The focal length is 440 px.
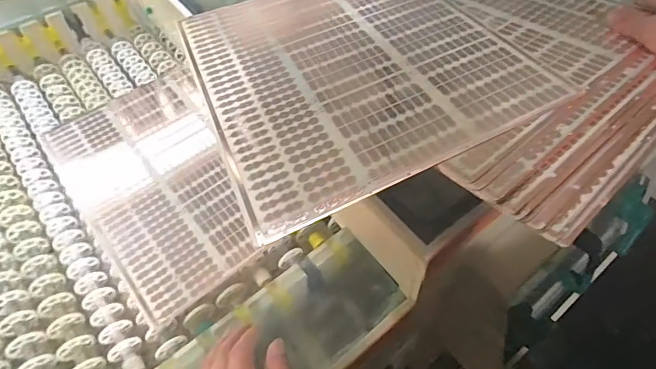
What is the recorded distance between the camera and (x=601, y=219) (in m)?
0.74

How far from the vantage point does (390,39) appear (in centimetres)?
52.6

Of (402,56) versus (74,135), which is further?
(74,135)

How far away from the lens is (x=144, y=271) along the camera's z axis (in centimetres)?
61.0

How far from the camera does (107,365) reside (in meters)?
0.57

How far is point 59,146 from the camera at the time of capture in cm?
73.6

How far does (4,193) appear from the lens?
71.1 centimetres

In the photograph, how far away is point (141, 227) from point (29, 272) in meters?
0.15

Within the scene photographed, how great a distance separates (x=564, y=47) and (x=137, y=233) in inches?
23.40

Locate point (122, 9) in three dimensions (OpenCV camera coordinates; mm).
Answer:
(-397, -344, 893)

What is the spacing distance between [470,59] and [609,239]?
1.622ft

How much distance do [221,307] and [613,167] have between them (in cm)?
48.3

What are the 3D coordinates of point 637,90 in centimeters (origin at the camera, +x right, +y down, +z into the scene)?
(30.3, -9.2, 40.3)

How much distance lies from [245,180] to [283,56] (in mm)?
190

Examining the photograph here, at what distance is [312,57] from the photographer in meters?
0.53

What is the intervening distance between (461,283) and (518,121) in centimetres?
28.6

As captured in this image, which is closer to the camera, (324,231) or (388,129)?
(388,129)

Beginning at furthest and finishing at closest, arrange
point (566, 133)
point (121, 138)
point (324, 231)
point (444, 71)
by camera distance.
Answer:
point (121, 138) > point (324, 231) > point (444, 71) > point (566, 133)

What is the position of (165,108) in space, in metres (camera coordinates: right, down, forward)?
(-0.265, -0.126, 0.753)

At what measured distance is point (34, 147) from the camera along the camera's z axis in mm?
754

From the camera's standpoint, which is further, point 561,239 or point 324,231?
point 324,231

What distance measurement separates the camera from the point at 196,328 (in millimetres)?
588

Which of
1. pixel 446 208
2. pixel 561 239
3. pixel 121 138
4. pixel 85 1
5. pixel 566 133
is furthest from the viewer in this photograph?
pixel 85 1
